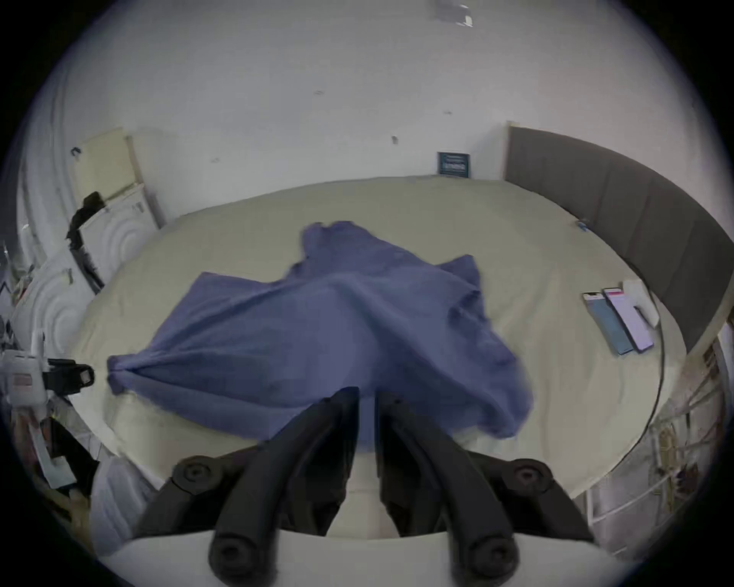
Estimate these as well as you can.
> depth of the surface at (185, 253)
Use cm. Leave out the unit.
53.3
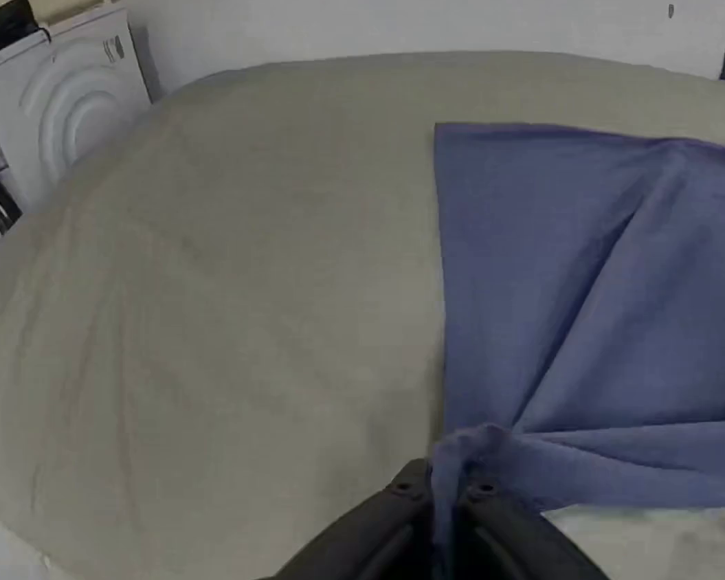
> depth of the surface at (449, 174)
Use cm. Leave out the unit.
34.9
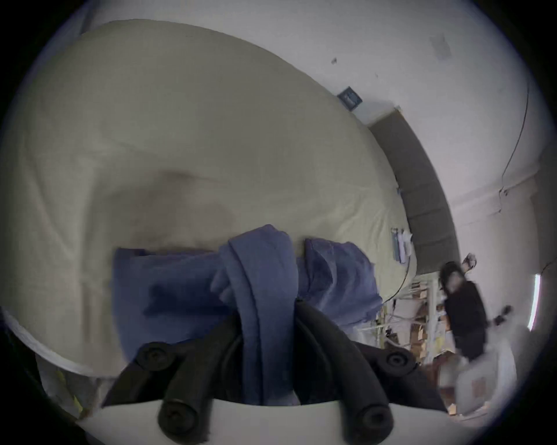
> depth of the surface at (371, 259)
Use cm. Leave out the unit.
40.7
